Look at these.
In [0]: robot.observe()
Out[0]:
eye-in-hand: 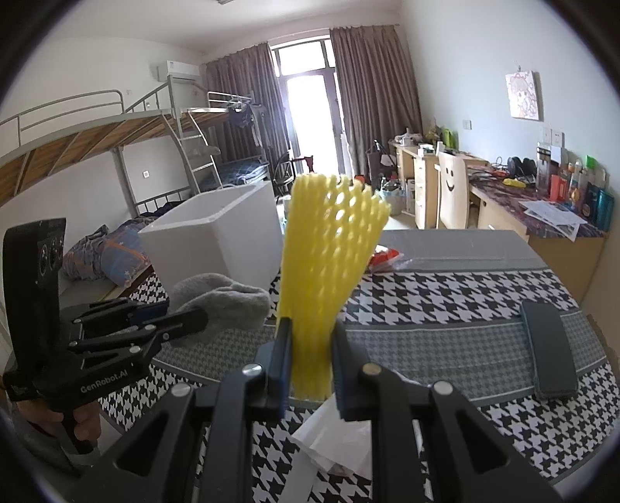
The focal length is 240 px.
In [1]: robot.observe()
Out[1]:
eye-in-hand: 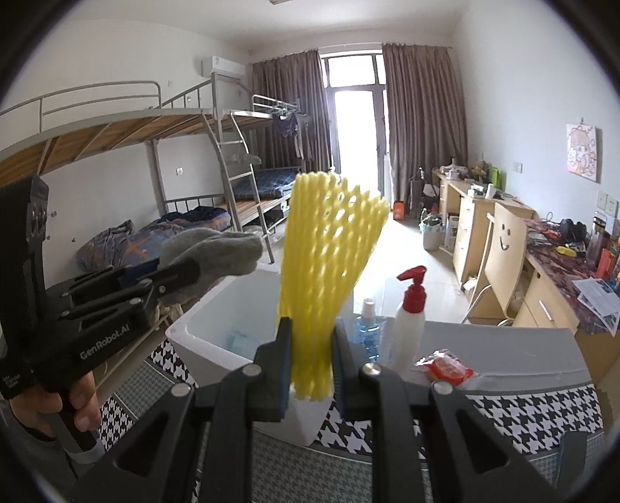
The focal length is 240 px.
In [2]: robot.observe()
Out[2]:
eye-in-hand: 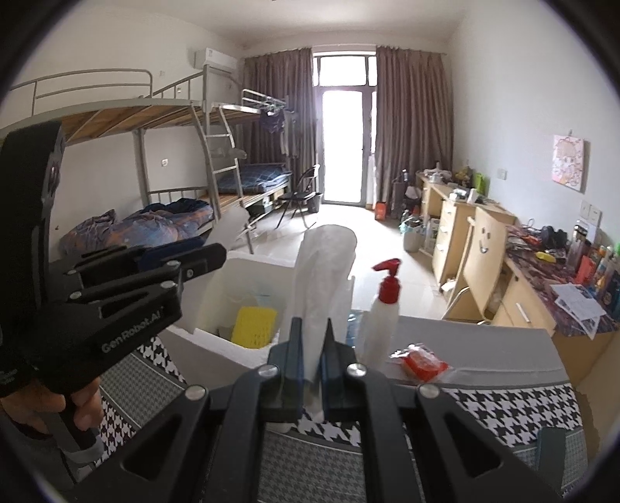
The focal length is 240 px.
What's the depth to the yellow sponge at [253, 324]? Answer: Roughly 29.5 centimetres from the viewpoint.
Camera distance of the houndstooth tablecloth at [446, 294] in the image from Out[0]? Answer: Roughly 29.2 centimetres.
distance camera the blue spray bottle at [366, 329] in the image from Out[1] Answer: I'd estimate 30.1 centimetres.
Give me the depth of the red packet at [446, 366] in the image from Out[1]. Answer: Roughly 28.0 centimetres from the viewpoint.
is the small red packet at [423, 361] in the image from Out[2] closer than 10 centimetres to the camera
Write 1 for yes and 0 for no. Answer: 0
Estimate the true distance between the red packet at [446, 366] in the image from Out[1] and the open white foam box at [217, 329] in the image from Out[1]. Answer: Just about 32.0 centimetres.
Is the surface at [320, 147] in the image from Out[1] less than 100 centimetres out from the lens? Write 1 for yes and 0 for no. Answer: 0
